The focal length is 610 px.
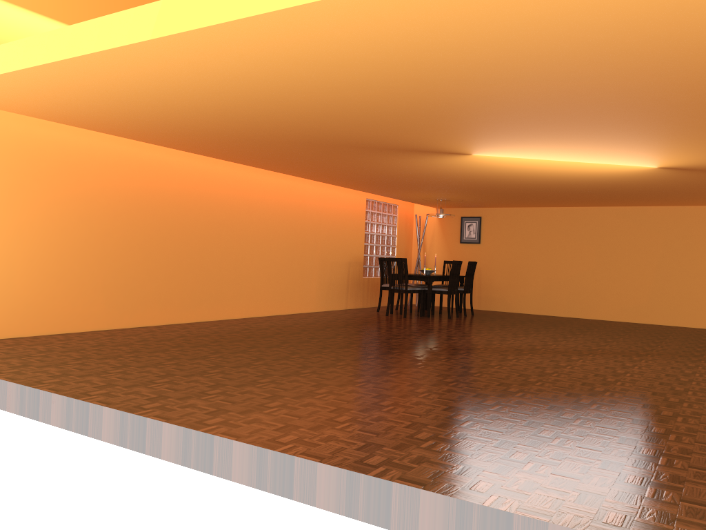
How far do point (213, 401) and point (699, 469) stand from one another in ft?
7.15

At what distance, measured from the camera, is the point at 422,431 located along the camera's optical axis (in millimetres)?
2727

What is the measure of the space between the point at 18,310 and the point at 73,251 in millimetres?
680

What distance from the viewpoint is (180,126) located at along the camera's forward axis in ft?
15.4

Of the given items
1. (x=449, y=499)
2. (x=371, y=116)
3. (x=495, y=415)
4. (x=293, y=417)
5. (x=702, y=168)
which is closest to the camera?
(x=449, y=499)

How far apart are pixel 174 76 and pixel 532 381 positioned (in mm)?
2892

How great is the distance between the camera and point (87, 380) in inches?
137

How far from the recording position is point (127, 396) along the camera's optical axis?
314 centimetres

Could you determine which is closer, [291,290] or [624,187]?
[624,187]

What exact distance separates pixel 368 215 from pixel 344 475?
7620 millimetres

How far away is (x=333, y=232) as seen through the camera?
8.80 m

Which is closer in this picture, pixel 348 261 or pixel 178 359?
pixel 178 359

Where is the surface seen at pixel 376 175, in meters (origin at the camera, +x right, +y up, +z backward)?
(0.27, 1.01, -6.94)

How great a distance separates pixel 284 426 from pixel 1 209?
3459 mm

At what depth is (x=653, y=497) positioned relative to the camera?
80.8 inches

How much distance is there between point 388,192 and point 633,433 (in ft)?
20.1

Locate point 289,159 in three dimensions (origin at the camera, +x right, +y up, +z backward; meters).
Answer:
(-0.63, 1.04, -6.07)

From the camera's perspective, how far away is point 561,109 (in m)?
3.70

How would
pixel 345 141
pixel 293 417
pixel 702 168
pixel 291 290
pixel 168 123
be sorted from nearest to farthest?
pixel 293 417 < pixel 168 123 < pixel 345 141 < pixel 702 168 < pixel 291 290

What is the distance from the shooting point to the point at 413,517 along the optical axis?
80.7 inches

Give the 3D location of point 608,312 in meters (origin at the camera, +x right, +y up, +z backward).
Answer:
(3.84, -0.71, -9.20)

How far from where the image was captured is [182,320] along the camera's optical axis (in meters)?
6.46

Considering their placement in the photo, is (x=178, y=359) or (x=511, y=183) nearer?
(x=178, y=359)
